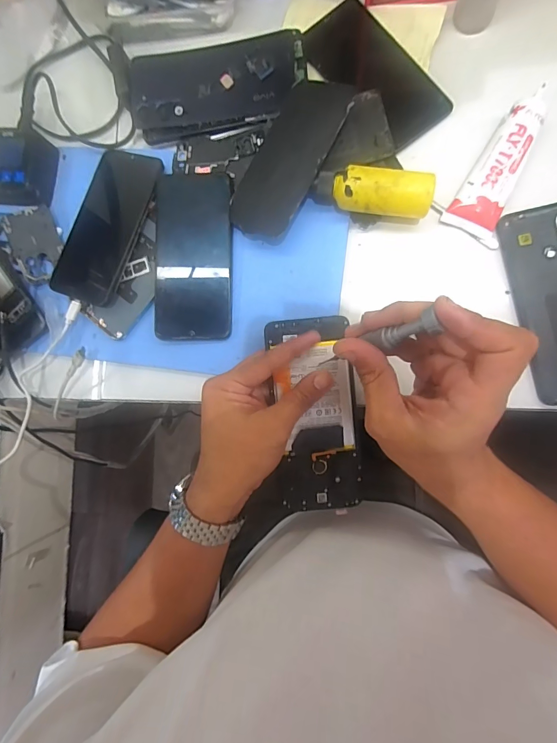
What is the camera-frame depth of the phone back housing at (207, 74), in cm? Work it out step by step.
Edge pixels: (130, 100), (305, 67)
True size across the line of sight ≈ 17.6 cm
Size in the image = √((305 - 130)² + (100 - 67)²) = 178 px
Focal length ≈ 380 px
Distance = focal length × true size / size in the image = 380 × 17.6 / 178 = 37.6 cm
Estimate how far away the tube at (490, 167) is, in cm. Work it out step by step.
Edge pixels: (546, 85), (464, 232)
True size across the line of sight ≈ 14.7 cm
Size in the image = √((546 - 464)² + (232 - 85)²) = 168 px
Distance = focal length × true size / size in the image = 380 × 14.7 / 168 = 33.2 cm
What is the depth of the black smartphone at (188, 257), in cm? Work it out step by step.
Edge pixels: (194, 175), (193, 341)
True size across the line of sight ≈ 15.8 cm
Size in the image = √((194 - 193)² + (341 - 175)²) = 166 px
Distance = focal length × true size / size in the image = 380 × 15.8 / 166 = 36.2 cm
